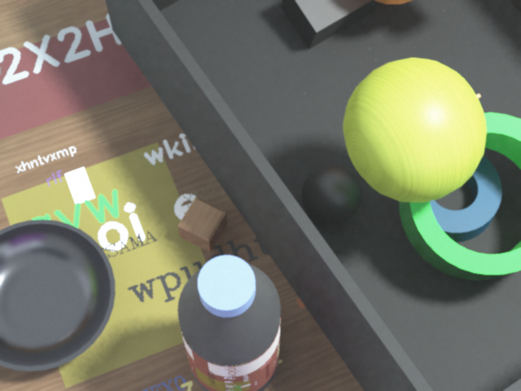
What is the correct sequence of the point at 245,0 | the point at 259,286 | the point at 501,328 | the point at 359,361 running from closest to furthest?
the point at 259,286, the point at 359,361, the point at 501,328, the point at 245,0

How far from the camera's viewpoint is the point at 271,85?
0.820 m

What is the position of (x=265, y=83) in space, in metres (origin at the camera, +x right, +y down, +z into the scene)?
(0.004, -0.079, 0.821)

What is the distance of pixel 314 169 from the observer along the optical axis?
2.504 feet

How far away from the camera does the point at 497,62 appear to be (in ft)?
2.710

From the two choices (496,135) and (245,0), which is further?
(245,0)

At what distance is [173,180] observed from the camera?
79.6 centimetres

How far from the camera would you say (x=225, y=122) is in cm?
68.0

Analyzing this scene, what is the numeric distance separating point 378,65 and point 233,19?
0.360 feet

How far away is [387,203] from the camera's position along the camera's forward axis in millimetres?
785

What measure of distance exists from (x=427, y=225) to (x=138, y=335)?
7.85 inches

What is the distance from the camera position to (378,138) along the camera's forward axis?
647 mm

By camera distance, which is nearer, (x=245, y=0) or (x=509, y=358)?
(x=509, y=358)

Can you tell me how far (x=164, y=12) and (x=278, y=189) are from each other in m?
0.236

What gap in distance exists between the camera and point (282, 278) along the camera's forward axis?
768 millimetres

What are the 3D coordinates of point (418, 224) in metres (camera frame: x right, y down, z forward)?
(0.097, 0.018, 0.713)

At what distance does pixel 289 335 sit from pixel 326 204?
0.088 metres

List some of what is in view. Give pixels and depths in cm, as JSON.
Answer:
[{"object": "cube", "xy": [203, 224], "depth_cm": 75.8}, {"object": "bottle", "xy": [230, 326], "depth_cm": 62.2}]
